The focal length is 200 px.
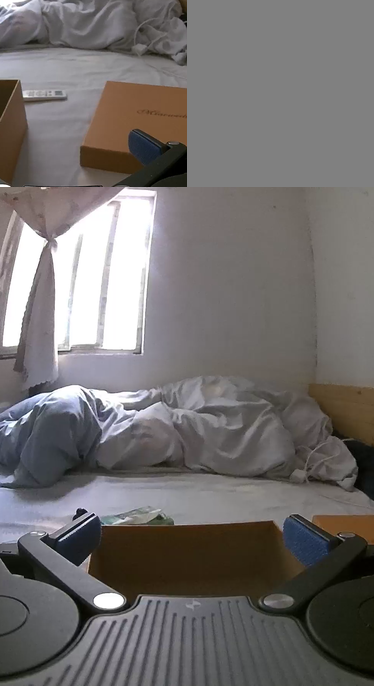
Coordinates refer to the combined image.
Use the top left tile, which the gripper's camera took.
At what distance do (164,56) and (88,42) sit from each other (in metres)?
0.355

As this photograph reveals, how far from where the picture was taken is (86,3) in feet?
3.292

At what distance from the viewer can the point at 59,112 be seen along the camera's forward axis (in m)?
0.499

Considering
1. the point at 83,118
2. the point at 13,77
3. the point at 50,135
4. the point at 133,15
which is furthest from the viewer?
the point at 133,15

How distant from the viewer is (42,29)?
980mm

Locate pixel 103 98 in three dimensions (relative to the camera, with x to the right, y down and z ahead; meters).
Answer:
(0.023, 0.011, 0.468)

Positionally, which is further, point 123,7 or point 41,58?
point 123,7

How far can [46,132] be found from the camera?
0.430m

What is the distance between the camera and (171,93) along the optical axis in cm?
47.9

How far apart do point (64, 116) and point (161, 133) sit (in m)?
0.230

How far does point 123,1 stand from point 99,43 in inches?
11.49

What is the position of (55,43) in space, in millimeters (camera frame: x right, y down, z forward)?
(-189, -247, 998)

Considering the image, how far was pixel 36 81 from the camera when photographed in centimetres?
65.6

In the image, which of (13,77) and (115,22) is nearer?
(13,77)

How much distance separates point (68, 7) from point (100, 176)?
90.4 cm

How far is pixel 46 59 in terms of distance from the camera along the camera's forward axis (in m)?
0.841

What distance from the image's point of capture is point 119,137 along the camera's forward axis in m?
0.350
